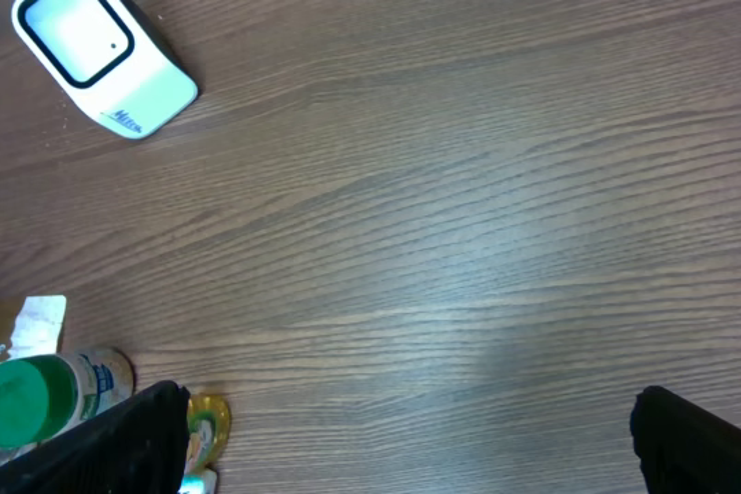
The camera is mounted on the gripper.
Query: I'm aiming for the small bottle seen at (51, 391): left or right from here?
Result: The small bottle seen at (51, 391)? left.
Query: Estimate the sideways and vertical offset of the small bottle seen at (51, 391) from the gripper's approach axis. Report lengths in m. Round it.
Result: Go 0.28 m to the left and 0.17 m down.
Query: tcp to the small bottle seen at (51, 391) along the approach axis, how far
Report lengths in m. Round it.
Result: 0.19 m along the approach axis.
